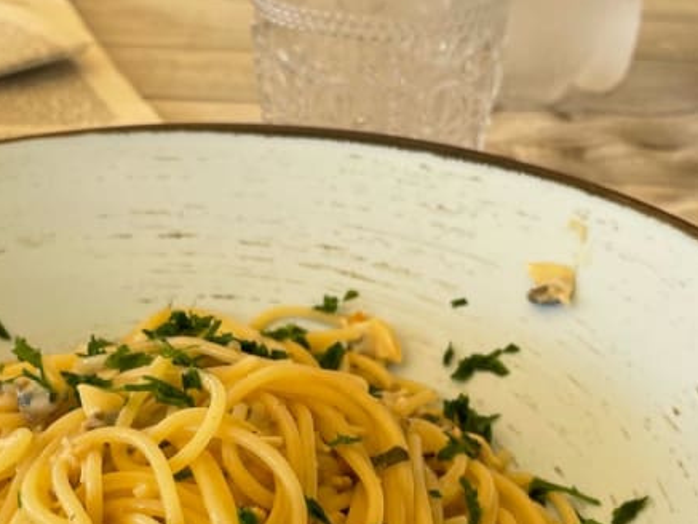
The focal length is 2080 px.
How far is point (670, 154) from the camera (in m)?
0.73
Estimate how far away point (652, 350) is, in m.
0.56
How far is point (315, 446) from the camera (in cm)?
54.5
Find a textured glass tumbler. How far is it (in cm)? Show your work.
Pixel: (380, 27)
Endpoints: (256, 15), (502, 37)
Span in pixels = √((502 − 256)² + (37 − 15)²) = 247 px
Actual span ≈ 8.3 cm
Depth = focal length × actual span ÷ span in pixels = 2080 × 8.3 ÷ 247 = 69.9 cm
